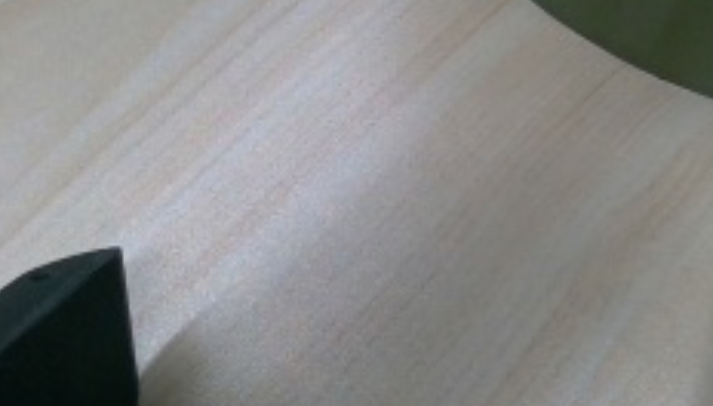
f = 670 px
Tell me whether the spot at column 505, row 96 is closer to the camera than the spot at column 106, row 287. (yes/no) No
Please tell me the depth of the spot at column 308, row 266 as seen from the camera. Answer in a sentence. The spot at column 308, row 266 appears at a camera distance of 10.5 cm.
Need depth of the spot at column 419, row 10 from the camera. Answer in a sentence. Looking through the camera, the spot at column 419, row 10 is about 13.0 cm away.
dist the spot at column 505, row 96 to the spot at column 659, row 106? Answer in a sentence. The spot at column 505, row 96 and the spot at column 659, row 106 sit about 2.8 cm from each other.
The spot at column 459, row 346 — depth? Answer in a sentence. The distance between the lens and the spot at column 459, row 346 is 9.8 cm.
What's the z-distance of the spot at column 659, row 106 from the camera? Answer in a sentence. The z-distance from the camera to the spot at column 659, row 106 is 11.7 cm.
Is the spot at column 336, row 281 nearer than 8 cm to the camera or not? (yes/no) No
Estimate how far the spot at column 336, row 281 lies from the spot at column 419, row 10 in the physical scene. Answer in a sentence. Measured in 3D, the distance from the spot at column 419, row 10 to the spot at column 336, row 281 is 5.8 cm.
